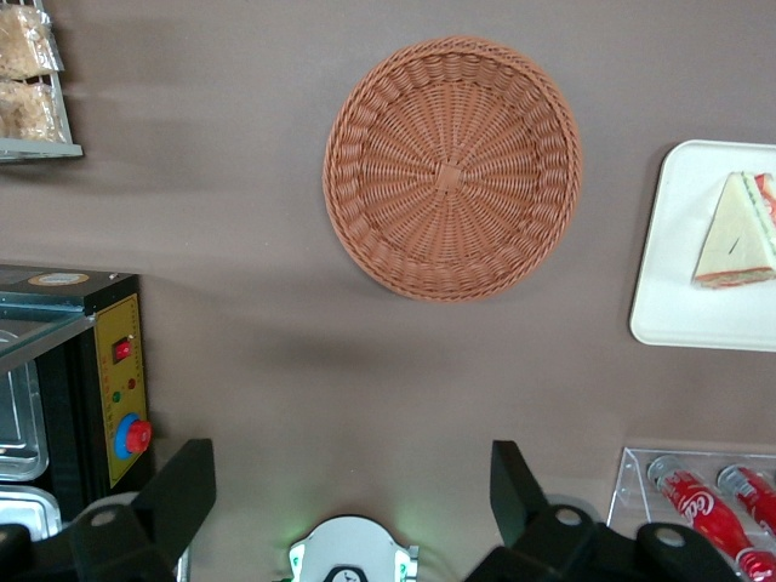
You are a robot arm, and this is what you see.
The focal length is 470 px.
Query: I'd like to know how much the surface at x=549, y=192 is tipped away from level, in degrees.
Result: roughly 59 degrees
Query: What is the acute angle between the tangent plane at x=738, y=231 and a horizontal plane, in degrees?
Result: roughly 85 degrees
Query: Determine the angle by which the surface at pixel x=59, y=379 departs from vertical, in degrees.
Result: roughly 75 degrees
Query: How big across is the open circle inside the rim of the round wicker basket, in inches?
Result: roughly 10.8 inches
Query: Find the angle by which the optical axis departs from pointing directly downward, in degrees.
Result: roughly 15 degrees
